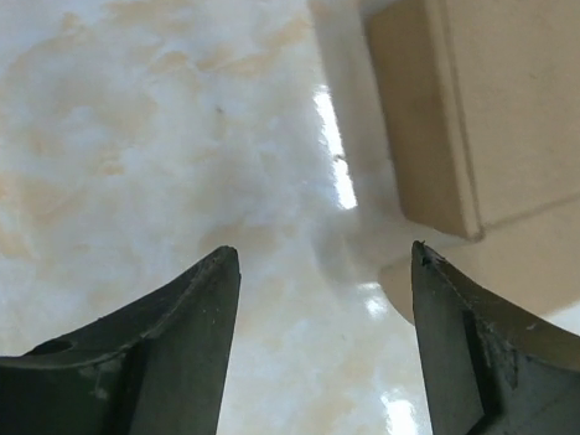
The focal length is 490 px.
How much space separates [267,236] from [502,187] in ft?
0.312

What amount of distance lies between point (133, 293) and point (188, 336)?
10.4cm

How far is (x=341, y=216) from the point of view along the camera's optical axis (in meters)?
0.213

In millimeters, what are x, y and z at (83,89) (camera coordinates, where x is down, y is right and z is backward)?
(-46, -74, -177)

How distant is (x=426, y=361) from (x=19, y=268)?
14.6 centimetres

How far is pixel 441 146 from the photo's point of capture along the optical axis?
17.0 centimetres

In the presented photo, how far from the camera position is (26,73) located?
0.562 ft

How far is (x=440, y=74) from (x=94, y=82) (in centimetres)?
12.3

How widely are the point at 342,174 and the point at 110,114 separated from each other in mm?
96

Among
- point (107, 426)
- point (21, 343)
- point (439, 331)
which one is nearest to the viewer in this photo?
point (107, 426)

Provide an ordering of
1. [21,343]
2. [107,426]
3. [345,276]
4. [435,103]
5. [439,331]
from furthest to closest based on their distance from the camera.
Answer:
[345,276] > [21,343] > [435,103] > [439,331] > [107,426]

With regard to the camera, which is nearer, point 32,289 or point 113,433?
point 113,433

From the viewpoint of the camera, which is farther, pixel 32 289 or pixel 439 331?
pixel 32 289

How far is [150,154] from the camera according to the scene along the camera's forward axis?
0.187 m

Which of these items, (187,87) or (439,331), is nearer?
(439,331)

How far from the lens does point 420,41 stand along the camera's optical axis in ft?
0.535

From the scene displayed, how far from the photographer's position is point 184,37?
0.183 m

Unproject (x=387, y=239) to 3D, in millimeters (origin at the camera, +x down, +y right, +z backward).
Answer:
(10, 45, -222)

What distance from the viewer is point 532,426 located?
6.1cm

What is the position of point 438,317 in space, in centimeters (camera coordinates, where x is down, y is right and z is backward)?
(2.3, 3.4, -11.1)

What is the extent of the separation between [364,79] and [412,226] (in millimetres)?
71

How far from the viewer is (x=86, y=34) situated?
0.174 m

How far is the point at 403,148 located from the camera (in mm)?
200
